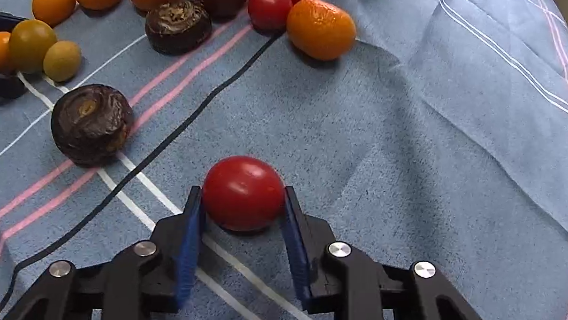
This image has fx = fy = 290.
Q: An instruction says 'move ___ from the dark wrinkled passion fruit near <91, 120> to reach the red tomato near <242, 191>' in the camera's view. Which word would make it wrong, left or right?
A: left
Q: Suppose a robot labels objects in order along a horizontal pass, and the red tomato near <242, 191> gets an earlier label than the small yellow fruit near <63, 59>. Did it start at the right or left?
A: right
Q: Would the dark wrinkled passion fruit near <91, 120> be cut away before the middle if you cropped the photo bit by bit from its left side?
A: yes
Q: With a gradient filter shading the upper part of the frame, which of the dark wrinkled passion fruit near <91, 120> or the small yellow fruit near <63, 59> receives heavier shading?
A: the small yellow fruit
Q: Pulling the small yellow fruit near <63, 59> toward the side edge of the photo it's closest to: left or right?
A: left
